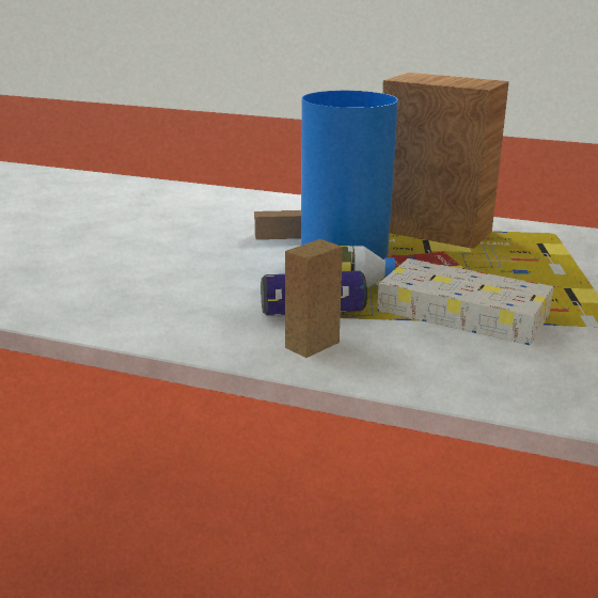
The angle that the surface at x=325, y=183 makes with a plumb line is 0°.
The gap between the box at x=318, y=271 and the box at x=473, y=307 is 10.4 cm.
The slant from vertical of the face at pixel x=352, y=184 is 0°.
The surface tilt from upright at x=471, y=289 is 90°.
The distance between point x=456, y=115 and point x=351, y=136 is 20.4 cm.
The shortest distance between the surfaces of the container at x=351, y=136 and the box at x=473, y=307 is 7.8 cm.
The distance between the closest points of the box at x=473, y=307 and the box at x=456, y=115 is 19.0 cm.
